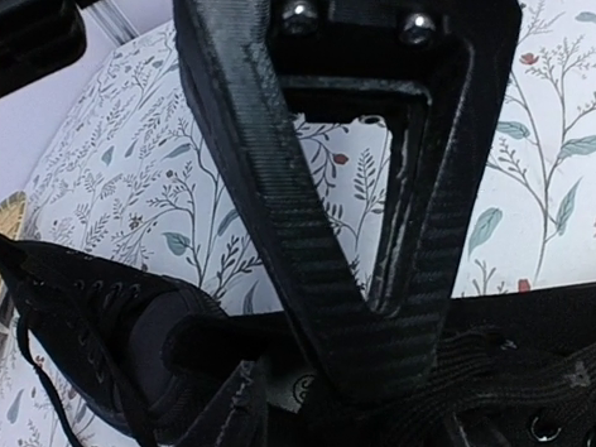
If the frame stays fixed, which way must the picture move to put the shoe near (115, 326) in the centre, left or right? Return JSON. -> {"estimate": "right"}
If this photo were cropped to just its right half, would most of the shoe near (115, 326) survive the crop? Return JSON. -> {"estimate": "no"}
